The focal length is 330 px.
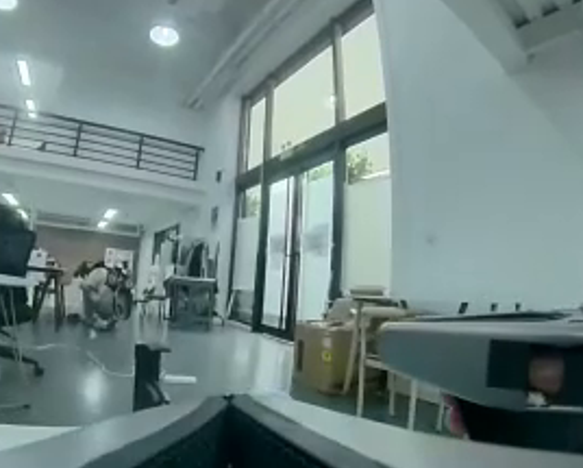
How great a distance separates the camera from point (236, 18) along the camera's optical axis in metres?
4.996

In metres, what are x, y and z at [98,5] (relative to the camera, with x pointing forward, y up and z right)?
(4.411, 4.076, -3.147)

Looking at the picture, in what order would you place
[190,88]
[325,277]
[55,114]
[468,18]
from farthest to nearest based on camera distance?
[190,88] → [55,114] → [325,277] → [468,18]

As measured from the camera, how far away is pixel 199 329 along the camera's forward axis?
4.578m

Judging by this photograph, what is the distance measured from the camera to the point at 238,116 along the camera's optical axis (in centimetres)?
628.5

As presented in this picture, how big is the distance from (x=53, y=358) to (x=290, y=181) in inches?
148.55

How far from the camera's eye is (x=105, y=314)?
3.687m

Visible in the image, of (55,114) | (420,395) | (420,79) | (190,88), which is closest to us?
(420,395)

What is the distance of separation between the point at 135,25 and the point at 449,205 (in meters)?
5.854

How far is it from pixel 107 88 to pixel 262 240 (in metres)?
4.447

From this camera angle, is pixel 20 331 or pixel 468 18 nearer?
pixel 468 18

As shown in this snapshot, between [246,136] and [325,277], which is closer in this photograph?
[325,277]

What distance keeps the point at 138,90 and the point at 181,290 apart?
4.299 m

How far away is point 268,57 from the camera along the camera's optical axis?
5.320m

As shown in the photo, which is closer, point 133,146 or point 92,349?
point 92,349

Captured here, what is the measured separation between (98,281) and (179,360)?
5.929ft

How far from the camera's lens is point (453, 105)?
263.2cm

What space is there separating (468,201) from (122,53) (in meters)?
6.452

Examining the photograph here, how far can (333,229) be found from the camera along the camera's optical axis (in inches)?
157.46

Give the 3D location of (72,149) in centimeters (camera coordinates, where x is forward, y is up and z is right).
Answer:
(519.4, 165.6, -403.5)

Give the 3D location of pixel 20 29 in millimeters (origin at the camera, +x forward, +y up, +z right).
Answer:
(4152, 3884, -4729)

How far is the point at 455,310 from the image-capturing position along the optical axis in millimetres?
2456

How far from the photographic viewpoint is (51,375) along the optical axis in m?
1.697
